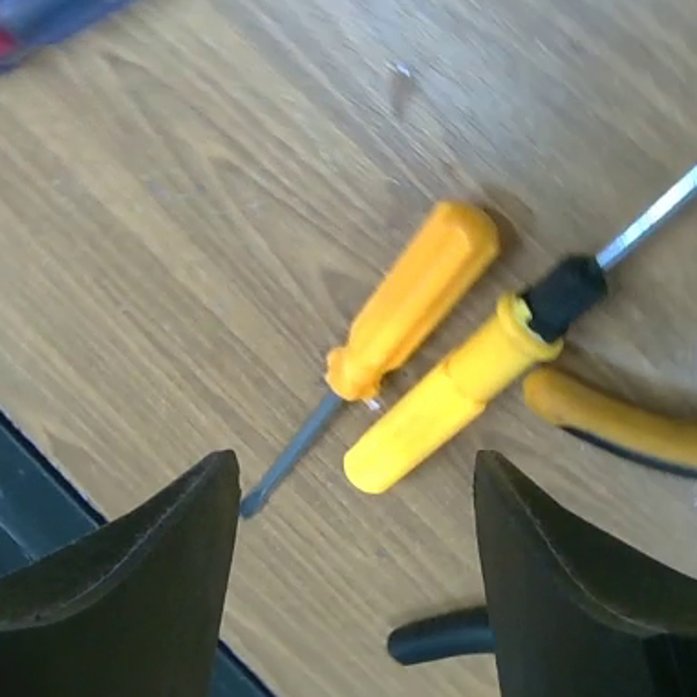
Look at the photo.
Measured at the fingertips, my distance to the yellow-handled screwdriver at (x=522, y=333) is 0.051m.
The side of the gripper that the yellow screwdriver at (x=454, y=246) is on is the right.
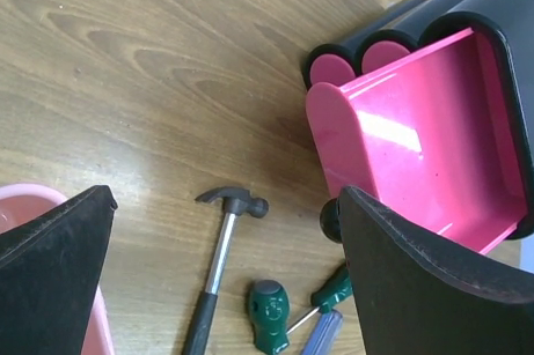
Measured at the fingertips, my distance to the stubby green screwdriver at (x=268, y=295) is 0.246m.
